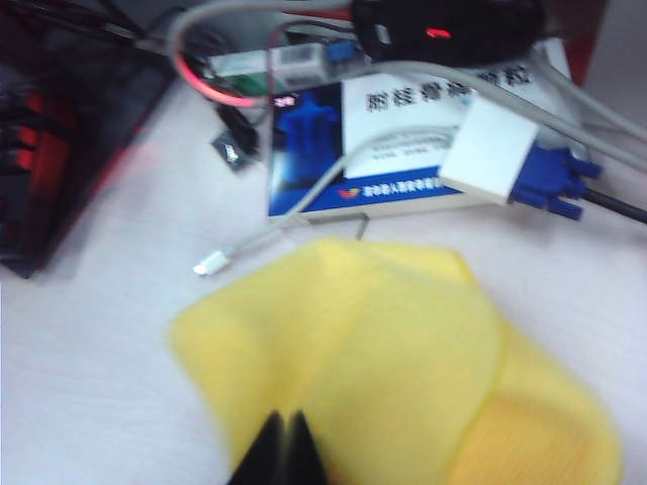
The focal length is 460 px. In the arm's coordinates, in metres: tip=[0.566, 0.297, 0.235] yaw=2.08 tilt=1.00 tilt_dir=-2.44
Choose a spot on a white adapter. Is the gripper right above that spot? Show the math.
White adapter: at (495, 151)
Spot straight below the gripper: (409, 438)
Gap right in the picture ≈ 0.061 m
Gap up in the picture ≈ 0.147 m
Picture right, in the arm's axes = (cos(yaw), sin(yaw)) = (cos(2.08), sin(2.08)) = (-0.487, 0.873)
Picture up, in the arm's axes = (-sin(yaw), cos(yaw)) = (-0.873, -0.487)
Move = gap right · picture right + gap up · picture up = 0.061 · (-0.487, 0.873) + 0.147 · (-0.873, -0.487) = (-0.158, -0.018) m
New position = tip + move = (0.566, 0.297) + (-0.158, -0.018) = (0.408, 0.279) m
Distance to move = √((-0.158)² + (-0.018)²) = 0.159 m
Lined up (within 0.02 m)? 0.159 ≥ 0.02, so no
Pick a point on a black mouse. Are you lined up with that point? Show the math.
Black mouse: at (444, 25)
Spot straight below the gripper: (409, 438)
Gap right in the picture ≈ 0.041 m
Gap up in the picture ≈ 0.220 m
Picture right, in the arm's axes = (cos(yaw), sin(yaw)) = (cos(2.08), sin(2.08)) = (-0.487, 0.873)
Picture up, in the arm's axes = (-sin(yaw), cos(yaw)) = (-0.873, -0.487)
Move = gap right · picture right + gap up · picture up = 0.041 · (-0.487, 0.873) + 0.220 · (-0.873, -0.487) = (-0.212, -0.071) m
New position = tip + move = (0.566, 0.297) + (-0.212, -0.071) = (0.354, 0.226) m
Distance to move = √((-0.212)² + (-0.071)²) = 0.224 m
Lined up (within 0.02 m)? 0.224 ≥ 0.02, so no
